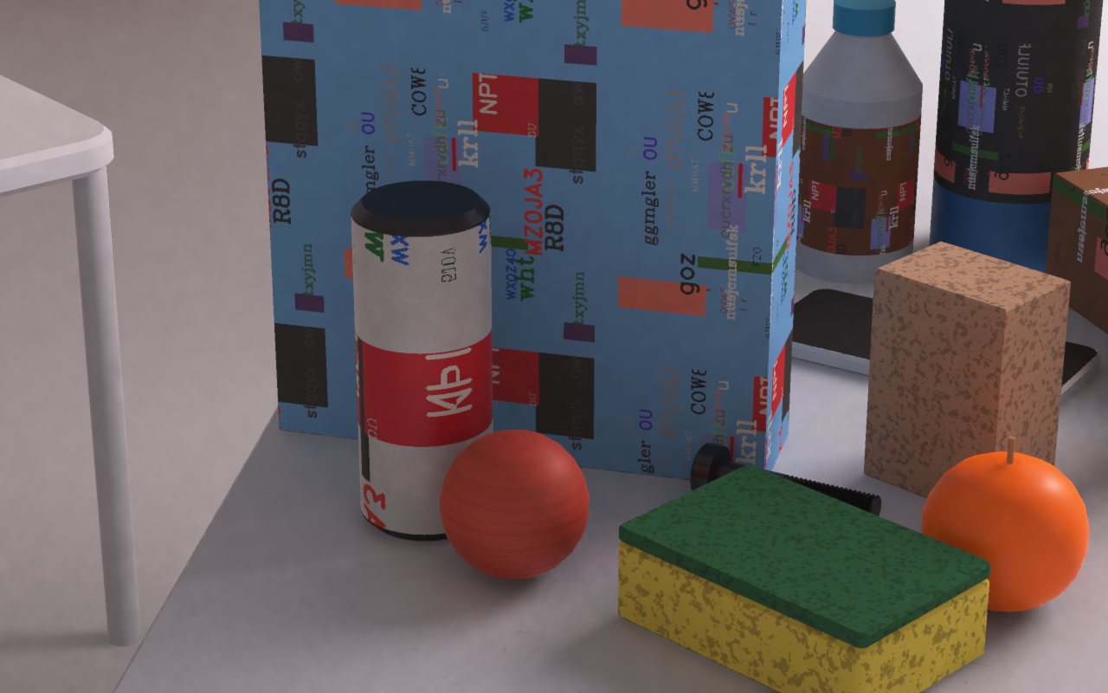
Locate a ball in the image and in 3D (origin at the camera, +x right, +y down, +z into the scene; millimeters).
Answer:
(514,504), at (-14, 58, 920)

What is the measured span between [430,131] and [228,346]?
1.793 m

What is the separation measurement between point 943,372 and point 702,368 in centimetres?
9.7

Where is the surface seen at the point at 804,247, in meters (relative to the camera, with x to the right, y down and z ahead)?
(0.124, -0.049, 1.240)

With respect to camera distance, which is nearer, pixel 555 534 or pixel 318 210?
pixel 555 534

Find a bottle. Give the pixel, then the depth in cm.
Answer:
(858, 148), 120.5 cm

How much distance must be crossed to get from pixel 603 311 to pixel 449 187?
0.091 meters

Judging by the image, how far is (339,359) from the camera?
105.3 centimetres

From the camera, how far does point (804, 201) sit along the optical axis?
1.232 meters

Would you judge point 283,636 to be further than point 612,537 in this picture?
No

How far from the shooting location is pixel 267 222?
10.265 feet

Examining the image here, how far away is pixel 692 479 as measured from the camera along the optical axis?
1.004 meters

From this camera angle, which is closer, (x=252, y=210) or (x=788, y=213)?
(x=788, y=213)

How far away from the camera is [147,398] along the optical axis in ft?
8.647

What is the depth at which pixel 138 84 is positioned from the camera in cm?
366.2

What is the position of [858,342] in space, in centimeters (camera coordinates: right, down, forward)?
(13.9, -0.2, 114.4)

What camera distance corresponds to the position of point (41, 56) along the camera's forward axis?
12.441ft

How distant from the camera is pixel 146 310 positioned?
112.64 inches

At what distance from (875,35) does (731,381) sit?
265mm
